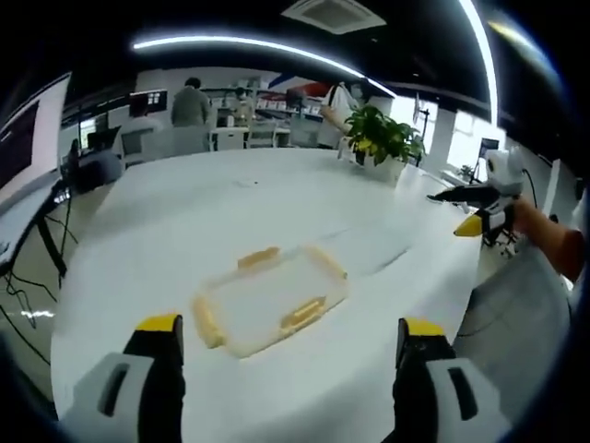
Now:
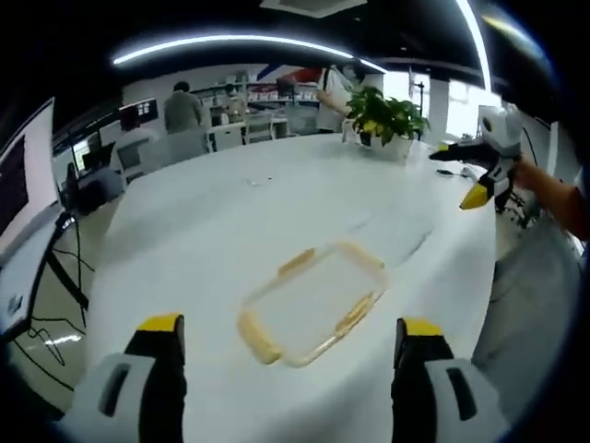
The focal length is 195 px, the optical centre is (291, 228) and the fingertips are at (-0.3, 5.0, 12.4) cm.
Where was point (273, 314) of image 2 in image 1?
[227, 303]
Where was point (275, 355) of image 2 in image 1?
[218, 340]
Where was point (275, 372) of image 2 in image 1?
[217, 357]
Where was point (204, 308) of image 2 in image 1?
[165, 290]
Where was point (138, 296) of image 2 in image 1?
[113, 271]
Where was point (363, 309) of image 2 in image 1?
[313, 311]
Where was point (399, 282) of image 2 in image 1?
[362, 293]
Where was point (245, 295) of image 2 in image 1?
[203, 279]
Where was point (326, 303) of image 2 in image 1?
[280, 300]
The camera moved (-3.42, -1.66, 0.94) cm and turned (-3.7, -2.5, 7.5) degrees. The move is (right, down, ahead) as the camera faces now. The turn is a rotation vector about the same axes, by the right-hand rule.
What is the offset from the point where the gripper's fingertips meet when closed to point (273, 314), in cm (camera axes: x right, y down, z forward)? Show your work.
Match in image 1: (227, 303)
Lens distortion: too large to triangulate
Depth by eye: about 21.0 cm
Right of the camera: about -2.1 cm
Down from the camera: about 10.0 cm
From the fingertips = (right, down, depth) - fingertips = (-2.1, 10.0, 21.0) - (-0.3, 5.0, 12.4) = (-1.8, 5.0, 8.6) cm
Between the fingers? no
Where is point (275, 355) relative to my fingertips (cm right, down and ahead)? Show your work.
Match in image 1: (218, 340)
Lens distortion: too large to triangulate
Depth by eye: about 16.8 cm
Right of the camera: about -1.7 cm
Down from the camera: about 12.9 cm
From the fingertips = (right, down, depth) - fingertips = (-1.7, 12.9, 16.8) - (-0.3, 5.0, 12.4) = (-1.4, 7.9, 4.4) cm
Between the fingers? no
